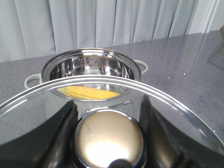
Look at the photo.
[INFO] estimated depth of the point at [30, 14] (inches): 25
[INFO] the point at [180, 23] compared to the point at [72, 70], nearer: point at [72, 70]
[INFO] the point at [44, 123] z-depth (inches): 3
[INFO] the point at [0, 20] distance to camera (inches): 24
